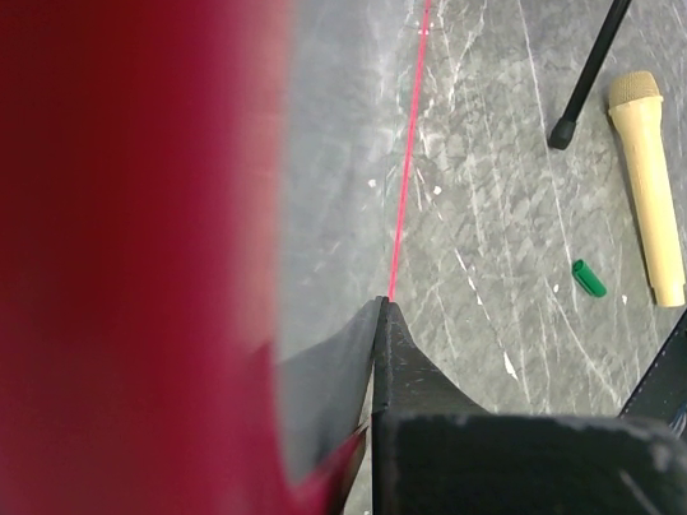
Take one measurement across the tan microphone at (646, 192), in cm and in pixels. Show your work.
True size ≈ 23.0 cm
Endpoints: (631, 73), (661, 305)
Size in the image = sqrt((661 - 631)^2 + (305 - 73)^2) = 234 px
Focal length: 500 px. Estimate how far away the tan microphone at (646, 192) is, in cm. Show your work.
Depth = focal length * true size / size in the image = 500 * 23.0 / 234 = 49.1 cm
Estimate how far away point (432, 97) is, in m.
0.363
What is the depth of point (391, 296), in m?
0.314
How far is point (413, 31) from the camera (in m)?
0.360
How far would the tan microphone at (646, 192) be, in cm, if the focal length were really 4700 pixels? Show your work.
Depth = focal length * true size / size in the image = 4700 * 23.0 / 234 = 462.0 cm
